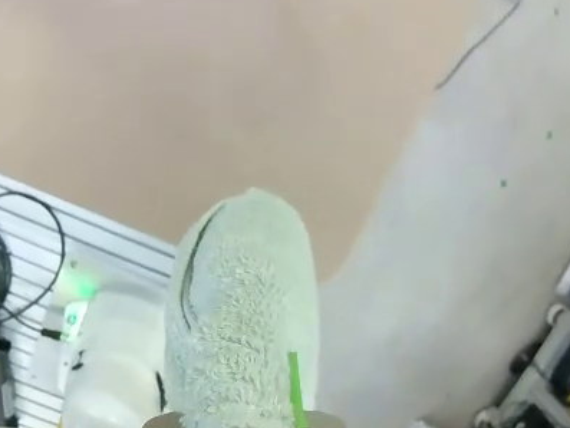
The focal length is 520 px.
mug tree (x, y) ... Mug tree not visible
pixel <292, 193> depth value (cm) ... 56.3
